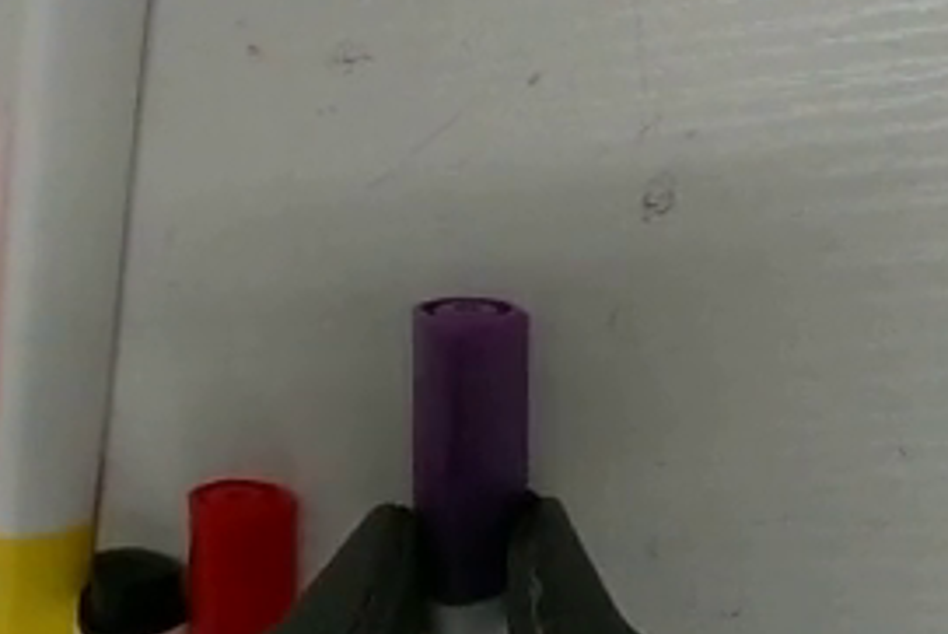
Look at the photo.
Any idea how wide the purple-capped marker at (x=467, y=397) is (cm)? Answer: 1 cm
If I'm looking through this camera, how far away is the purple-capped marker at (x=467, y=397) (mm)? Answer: 138 mm
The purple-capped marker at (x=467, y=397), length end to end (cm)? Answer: 3 cm
